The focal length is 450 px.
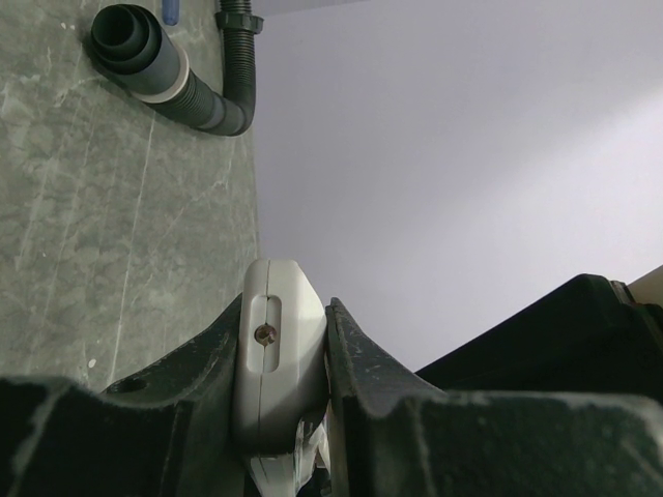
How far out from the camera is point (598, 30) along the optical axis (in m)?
0.833

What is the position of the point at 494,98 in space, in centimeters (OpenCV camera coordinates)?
(30.0, -27.7, 83.8)

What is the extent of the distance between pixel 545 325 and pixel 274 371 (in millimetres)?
112

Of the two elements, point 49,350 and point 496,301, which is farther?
point 496,301

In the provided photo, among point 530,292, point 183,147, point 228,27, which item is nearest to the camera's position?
point 183,147

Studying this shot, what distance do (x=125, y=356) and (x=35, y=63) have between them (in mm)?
209

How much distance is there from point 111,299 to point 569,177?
792mm

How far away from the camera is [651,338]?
5.76 inches

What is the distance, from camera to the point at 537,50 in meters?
0.839

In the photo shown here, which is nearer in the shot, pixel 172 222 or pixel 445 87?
pixel 172 222

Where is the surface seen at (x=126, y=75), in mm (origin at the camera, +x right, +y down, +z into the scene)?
(-148, -126, 316)

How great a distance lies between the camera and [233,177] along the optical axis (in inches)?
26.48

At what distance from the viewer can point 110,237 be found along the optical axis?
32.6cm

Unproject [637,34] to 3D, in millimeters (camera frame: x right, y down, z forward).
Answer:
(553, -388, 829)

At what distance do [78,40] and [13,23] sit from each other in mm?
62

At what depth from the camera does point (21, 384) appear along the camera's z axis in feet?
0.109

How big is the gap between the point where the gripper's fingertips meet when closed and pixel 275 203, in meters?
0.714

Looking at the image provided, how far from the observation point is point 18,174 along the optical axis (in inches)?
9.43

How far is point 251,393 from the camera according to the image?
3.69 inches

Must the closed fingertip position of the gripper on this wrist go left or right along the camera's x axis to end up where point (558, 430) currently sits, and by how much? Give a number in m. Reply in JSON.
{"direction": "right", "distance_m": 0.031}

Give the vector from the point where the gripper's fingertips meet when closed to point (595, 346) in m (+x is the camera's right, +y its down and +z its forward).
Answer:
(0.103, 0.015, 0.007)

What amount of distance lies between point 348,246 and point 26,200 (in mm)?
626

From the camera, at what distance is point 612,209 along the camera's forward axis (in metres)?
0.816

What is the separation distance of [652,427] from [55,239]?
11.88 inches

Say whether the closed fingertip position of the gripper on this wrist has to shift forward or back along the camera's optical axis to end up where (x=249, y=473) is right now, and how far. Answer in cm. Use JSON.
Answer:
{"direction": "back", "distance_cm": 4.2}

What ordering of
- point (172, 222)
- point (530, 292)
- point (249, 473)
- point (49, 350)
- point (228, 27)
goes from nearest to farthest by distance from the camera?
point (249, 473) → point (49, 350) → point (172, 222) → point (228, 27) → point (530, 292)

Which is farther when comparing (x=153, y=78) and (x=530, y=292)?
(x=530, y=292)
